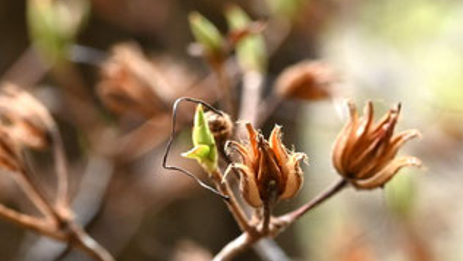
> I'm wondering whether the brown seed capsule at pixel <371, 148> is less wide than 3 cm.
yes
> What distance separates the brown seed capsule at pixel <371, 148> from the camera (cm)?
15.6 cm
